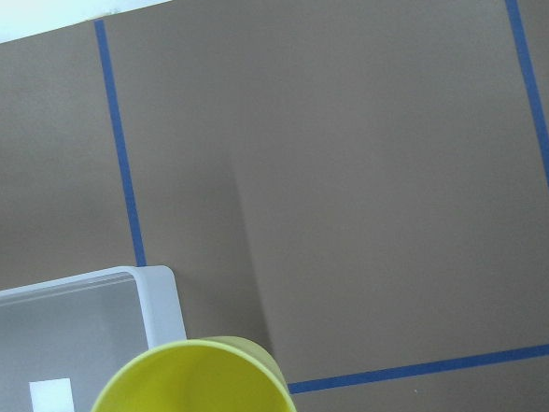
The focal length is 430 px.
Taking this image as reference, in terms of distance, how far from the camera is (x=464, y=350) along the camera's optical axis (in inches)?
15.95

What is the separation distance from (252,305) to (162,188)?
148mm

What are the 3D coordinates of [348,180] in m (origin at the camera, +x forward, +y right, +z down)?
(0.422, 0.072, -0.024)

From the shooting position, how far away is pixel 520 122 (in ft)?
1.34

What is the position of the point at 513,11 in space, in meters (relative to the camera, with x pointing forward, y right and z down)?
(0.415, 0.226, -0.184)

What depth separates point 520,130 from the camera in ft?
1.34

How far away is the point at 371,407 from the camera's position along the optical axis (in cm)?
41.0

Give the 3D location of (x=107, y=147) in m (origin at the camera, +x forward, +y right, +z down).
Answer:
(0.444, -0.171, -0.060)

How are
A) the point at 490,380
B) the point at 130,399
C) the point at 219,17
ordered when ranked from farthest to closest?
the point at 219,17 > the point at 490,380 > the point at 130,399

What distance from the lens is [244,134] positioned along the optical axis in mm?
432

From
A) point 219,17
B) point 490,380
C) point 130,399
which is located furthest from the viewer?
point 219,17

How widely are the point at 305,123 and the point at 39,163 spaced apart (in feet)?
0.92

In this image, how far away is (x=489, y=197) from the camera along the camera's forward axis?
409mm

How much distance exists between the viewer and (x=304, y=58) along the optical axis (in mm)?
430

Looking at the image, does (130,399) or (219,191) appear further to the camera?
(219,191)

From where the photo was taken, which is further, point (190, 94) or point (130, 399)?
point (190, 94)

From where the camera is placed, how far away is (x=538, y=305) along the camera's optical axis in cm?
40.1

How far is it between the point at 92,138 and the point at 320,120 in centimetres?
23.4

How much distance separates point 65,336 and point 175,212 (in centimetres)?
17.0

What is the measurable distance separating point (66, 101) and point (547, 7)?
1.579 feet

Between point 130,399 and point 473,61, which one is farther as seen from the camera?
point 473,61

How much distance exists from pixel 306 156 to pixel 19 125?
304mm

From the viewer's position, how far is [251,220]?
1.404 ft
